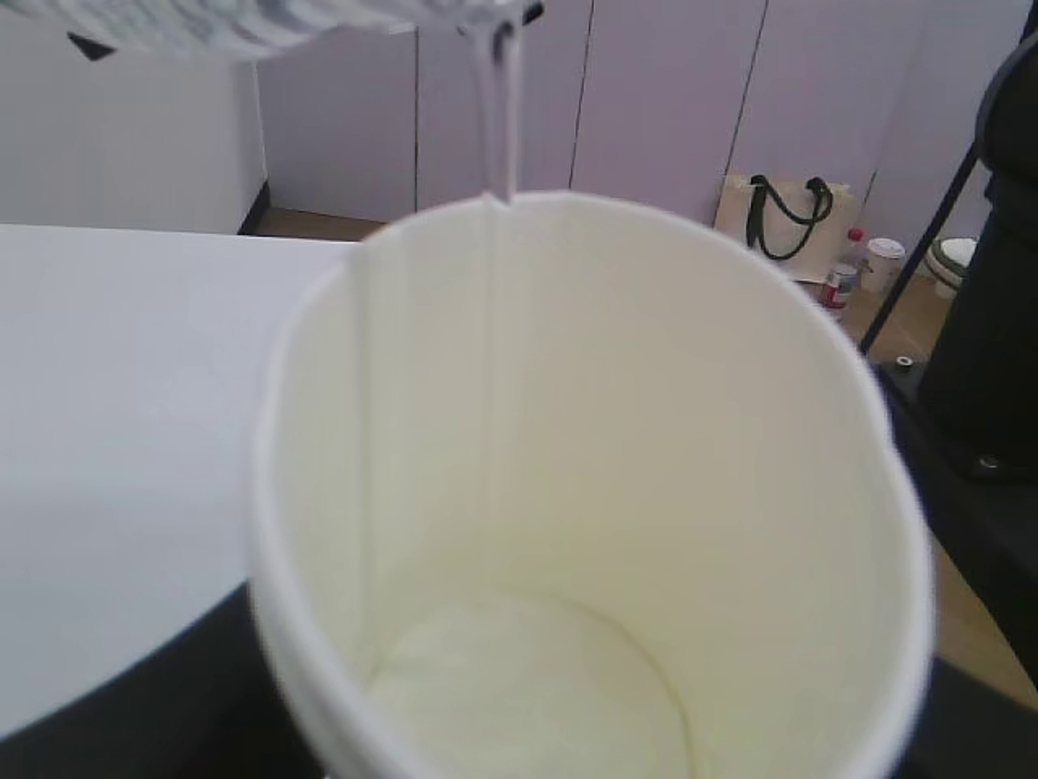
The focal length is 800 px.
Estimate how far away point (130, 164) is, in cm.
122.4
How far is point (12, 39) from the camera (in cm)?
89.5
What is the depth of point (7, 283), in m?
0.417
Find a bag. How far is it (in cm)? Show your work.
Pixel: (790, 219)
Edges: (718, 207), (846, 238)
Size in pixels = √((846 - 718)² + (238 - 207)²) = 132 px
Actual size ≈ 37.4 cm
Distance from the camera = focal length × actual size / size in pixels = 800 × 37.4 / 132 = 226.7 cm
